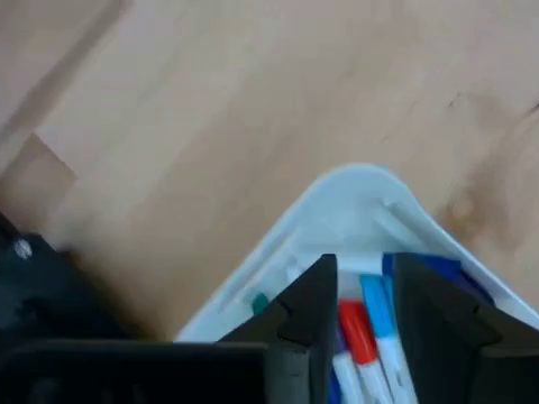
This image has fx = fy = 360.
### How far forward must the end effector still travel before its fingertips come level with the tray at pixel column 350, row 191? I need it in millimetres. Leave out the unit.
107

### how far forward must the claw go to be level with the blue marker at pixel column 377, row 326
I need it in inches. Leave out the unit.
2.9

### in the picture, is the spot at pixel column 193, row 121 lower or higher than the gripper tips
higher

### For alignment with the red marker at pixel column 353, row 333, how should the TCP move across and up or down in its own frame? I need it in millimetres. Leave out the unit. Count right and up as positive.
[9, -85]

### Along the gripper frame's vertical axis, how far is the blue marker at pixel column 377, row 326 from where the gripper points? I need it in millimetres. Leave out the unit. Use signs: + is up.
-80

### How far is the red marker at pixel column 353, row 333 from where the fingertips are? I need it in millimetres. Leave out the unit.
113

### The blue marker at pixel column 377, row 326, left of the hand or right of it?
right

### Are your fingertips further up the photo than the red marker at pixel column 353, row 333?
yes

